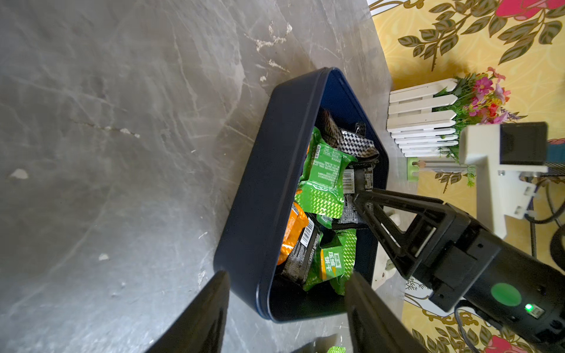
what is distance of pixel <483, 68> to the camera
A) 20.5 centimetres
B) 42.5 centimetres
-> B
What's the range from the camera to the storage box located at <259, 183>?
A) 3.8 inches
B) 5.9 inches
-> B
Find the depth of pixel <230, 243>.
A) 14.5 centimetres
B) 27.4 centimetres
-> A
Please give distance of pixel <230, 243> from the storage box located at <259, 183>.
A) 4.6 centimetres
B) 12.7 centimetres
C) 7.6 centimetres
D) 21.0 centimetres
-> A
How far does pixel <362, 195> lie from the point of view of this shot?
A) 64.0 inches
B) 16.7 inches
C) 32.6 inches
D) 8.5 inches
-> D
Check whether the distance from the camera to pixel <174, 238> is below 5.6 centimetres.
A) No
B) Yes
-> A
